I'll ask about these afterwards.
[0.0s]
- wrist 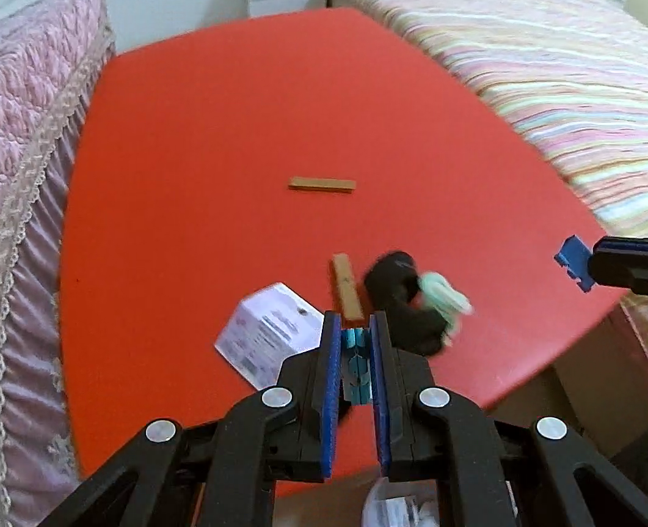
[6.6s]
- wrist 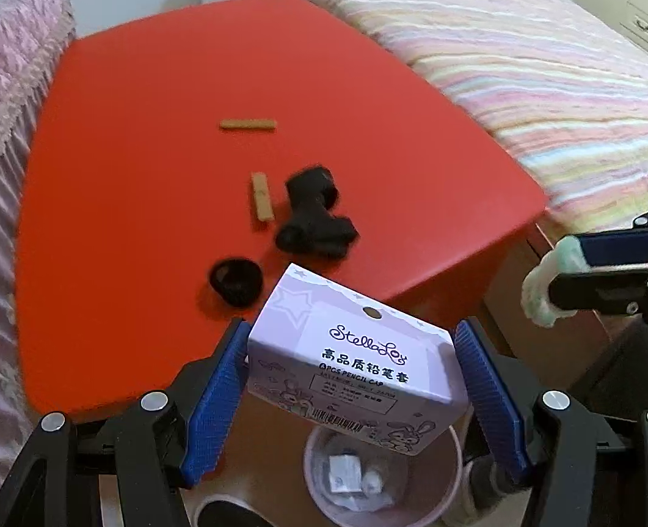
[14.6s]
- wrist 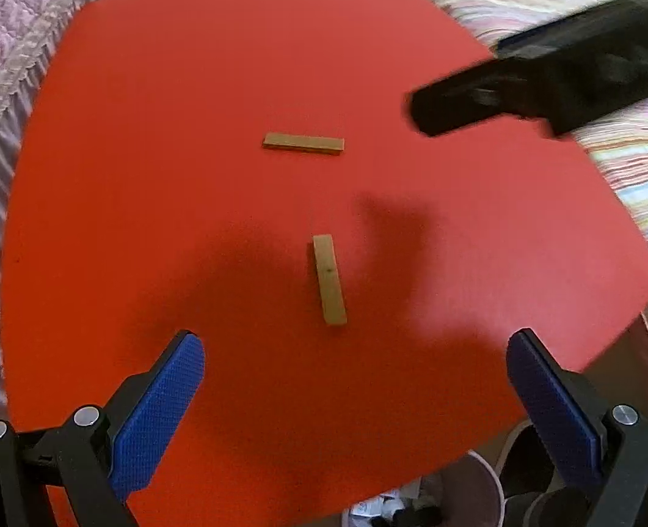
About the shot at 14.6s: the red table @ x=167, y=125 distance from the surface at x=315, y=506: 30 cm
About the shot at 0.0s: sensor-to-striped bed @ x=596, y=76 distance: 66 cm
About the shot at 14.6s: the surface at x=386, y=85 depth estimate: 32 cm
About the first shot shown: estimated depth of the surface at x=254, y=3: 133 cm
